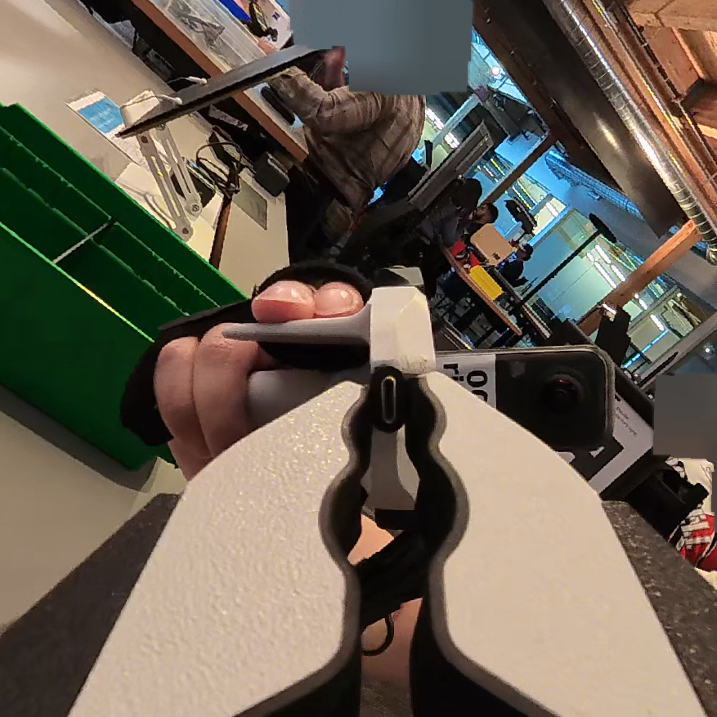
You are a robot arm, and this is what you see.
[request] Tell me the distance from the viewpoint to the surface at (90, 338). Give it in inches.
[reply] Looks like 17.6 in.
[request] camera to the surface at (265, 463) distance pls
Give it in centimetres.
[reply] Around 10.1 cm.
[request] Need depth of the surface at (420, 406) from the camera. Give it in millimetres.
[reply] Approximately 121 mm.
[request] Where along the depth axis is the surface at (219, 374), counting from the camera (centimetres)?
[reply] Approximately 22.4 cm.
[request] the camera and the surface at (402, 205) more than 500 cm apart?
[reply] No
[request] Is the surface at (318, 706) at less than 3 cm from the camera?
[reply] No
